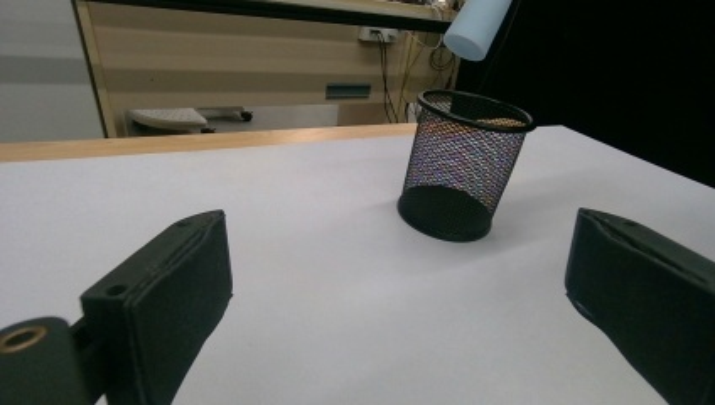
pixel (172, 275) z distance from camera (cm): 6.5
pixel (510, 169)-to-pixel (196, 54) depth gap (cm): 95.4
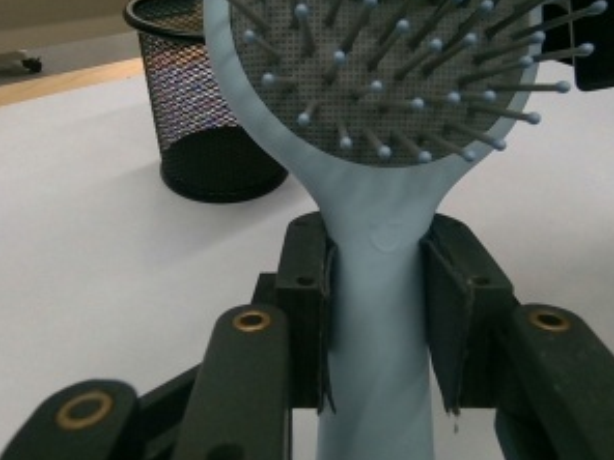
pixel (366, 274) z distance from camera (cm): 9.0
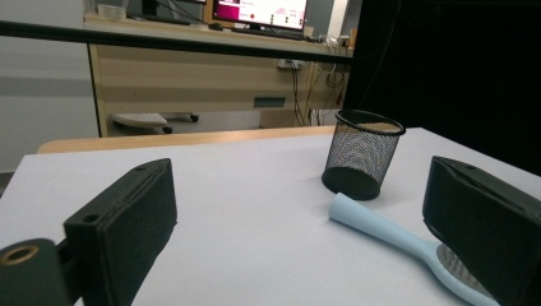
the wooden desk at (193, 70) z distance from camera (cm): 138.8
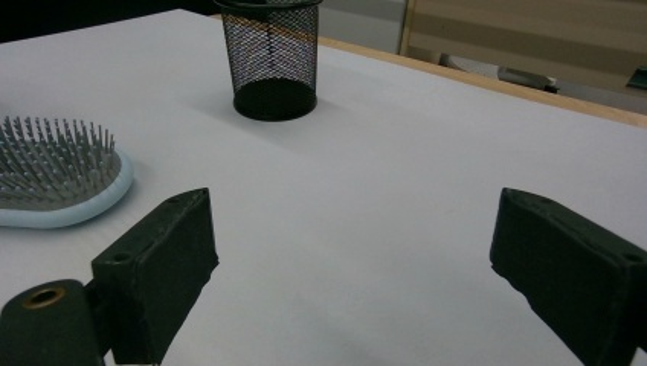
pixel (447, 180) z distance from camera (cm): 24.4
